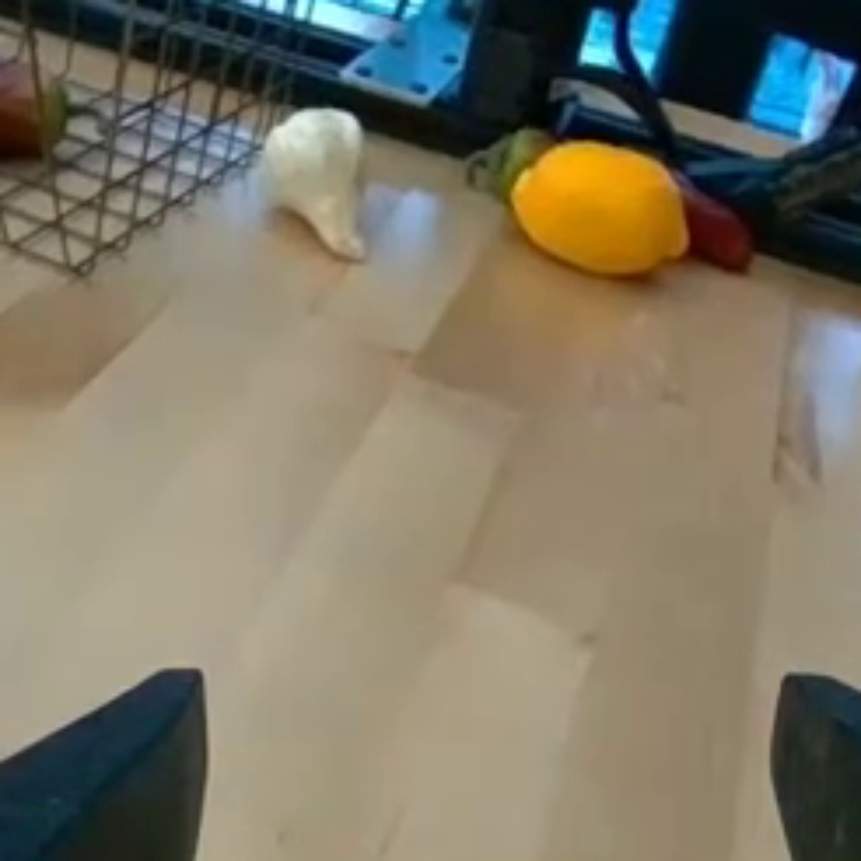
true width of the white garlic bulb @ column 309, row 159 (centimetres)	3.8
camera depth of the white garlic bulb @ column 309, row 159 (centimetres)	48.8
